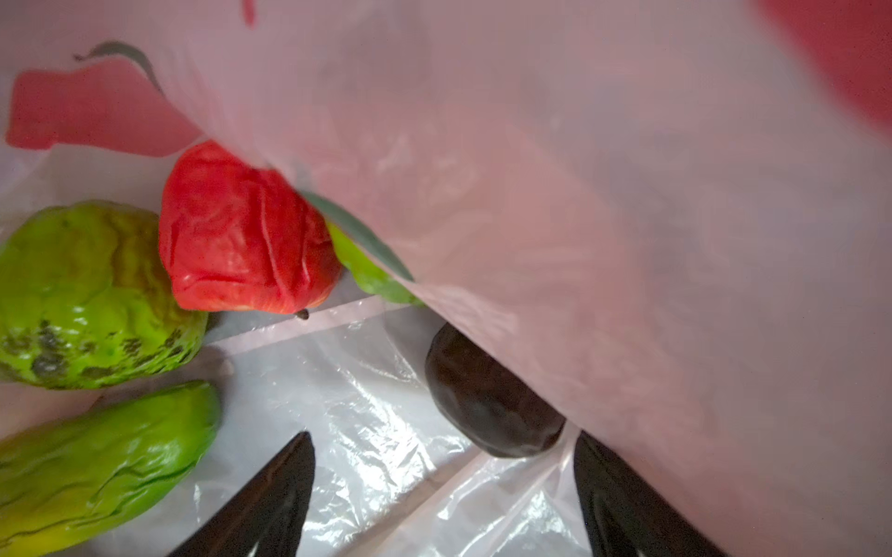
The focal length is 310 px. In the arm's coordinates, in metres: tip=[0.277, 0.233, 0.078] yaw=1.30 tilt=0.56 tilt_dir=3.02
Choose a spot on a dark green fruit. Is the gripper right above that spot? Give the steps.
Dark green fruit: pixel (484, 399)
Spot straight below the gripper: (444, 412)
Offset right in the image ≈ 0.016 m
Offset up in the image ≈ 0.007 m
Image right, in the arm's axes = (cos(yaw), sin(yaw)) = (cos(1.30), sin(1.30)) = (0.267, 0.964)
Image up, in the arm's axes = (-sin(yaw), cos(yaw)) = (-0.964, 0.267)
Move = offset right × image right + offset up × image up = 0.016 × (0.267, 0.964) + 0.007 × (-0.964, 0.267) = (-0.002, 0.017) m
New position = tip + move = (0.277, 0.233) + (-0.002, 0.017) = (0.275, 0.250) m
Length of the move = √((-0.002)² + 0.017²) = 0.017 m
Lined up (within 0.02 m)? 0.017 < 0.02, so yes
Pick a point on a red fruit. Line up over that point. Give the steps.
Red fruit: pixel (246, 250)
Spot straight below the gripper: (444, 412)
Offset right in the image ≈ -0.069 m
Offset up in the image ≈ 0.059 m
Image right, in the arm's axes = (cos(yaw), sin(yaw)) = (cos(1.30), sin(1.30)) = (0.267, 0.964)
Image up, in the arm's axes = (-sin(yaw), cos(yaw)) = (-0.964, 0.267)
Move = offset right × image right + offset up × image up = -0.069 × (0.267, 0.964) + 0.059 × (-0.964, 0.267) = (-0.075, -0.051) m
New position = tip + move = (0.277, 0.233) + (-0.075, -0.051) = (0.202, 0.182) m
Length of the move = √((-0.075)² + (-0.051)²) = 0.091 m
Lined up before moving (within 0.02 m)? 0.091 ≥ 0.02, so no
